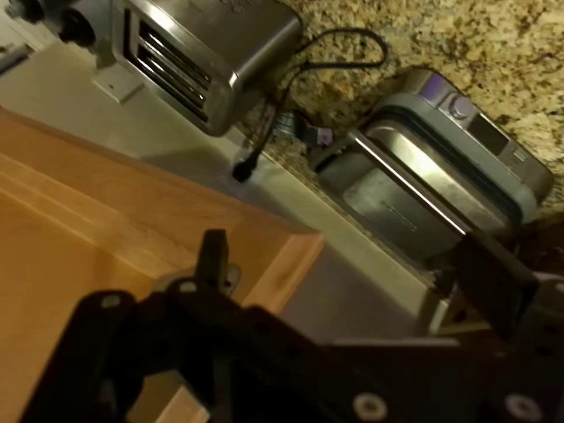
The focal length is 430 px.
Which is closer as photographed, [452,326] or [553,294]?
[553,294]

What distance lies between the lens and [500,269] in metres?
0.14

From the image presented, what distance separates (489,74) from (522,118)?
0.09 m

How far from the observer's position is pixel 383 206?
73.1 centimetres

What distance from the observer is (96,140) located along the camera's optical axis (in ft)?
2.55

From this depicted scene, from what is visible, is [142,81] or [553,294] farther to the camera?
[142,81]

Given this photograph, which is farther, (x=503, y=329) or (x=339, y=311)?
(x=339, y=311)

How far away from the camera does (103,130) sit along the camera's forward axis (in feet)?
2.59

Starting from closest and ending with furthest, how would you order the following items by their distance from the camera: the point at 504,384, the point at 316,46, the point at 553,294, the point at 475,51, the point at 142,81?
1. the point at 504,384
2. the point at 553,294
3. the point at 475,51
4. the point at 316,46
5. the point at 142,81

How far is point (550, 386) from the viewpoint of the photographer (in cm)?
7.5

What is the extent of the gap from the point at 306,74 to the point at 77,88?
43.6cm

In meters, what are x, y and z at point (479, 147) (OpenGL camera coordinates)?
(0.293, 0.096, -0.655)

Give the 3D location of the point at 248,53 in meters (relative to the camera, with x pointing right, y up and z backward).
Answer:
(-0.053, 0.243, -0.663)

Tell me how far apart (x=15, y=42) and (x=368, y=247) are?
2.708 feet

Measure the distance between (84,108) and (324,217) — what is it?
510 millimetres

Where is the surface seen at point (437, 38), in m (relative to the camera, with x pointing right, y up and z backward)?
(0.226, 0.253, -0.640)

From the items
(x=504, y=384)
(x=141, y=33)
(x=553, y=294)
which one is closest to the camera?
(x=504, y=384)

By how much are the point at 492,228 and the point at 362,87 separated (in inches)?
12.60

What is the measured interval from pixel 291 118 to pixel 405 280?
0.41 m

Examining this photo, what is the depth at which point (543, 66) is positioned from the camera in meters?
0.59

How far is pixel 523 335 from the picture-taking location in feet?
0.30

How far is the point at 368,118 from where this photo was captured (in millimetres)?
689

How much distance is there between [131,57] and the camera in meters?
0.76
